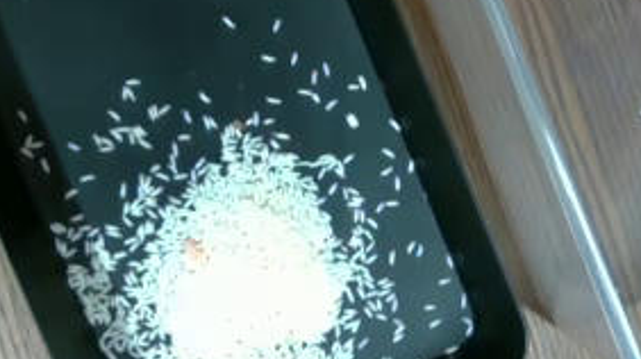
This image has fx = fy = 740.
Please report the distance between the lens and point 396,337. ~350 mm
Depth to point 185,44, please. ~334 mm
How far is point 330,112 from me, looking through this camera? ~343 mm
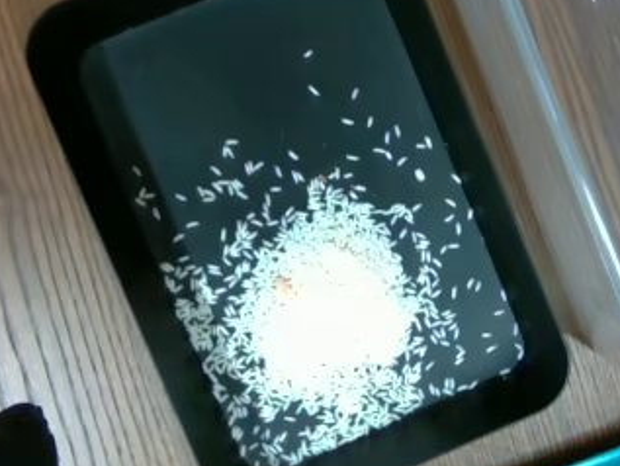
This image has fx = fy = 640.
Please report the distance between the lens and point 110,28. ~334 mm
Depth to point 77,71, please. ~338 mm
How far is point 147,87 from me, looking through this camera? ~341 mm
